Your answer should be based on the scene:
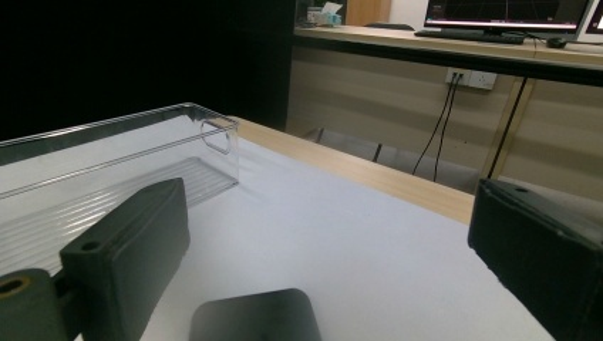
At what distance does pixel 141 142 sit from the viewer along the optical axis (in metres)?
0.341

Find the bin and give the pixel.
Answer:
(107, 186)

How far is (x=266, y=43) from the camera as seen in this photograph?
1.193 meters

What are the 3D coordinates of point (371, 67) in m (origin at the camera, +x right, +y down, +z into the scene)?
(0.325, -0.471, 1.415)

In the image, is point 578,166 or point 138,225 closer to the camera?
point 138,225

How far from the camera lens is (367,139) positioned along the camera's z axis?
1570mm

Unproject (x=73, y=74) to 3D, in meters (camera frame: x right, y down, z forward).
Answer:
(-0.489, -0.205, 0.658)

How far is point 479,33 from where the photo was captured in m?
1.417

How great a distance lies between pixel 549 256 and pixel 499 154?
1421mm

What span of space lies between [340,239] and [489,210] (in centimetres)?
19.9

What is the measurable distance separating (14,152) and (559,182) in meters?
1.553

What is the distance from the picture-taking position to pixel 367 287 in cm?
23.0

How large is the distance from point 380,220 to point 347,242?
4.6cm

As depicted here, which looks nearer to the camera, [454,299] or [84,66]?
[454,299]

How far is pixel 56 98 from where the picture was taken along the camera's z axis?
2.109 feet

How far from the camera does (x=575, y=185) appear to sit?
116.3 cm

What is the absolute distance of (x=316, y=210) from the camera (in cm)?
31.3

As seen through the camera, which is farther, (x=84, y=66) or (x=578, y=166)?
(x=578, y=166)
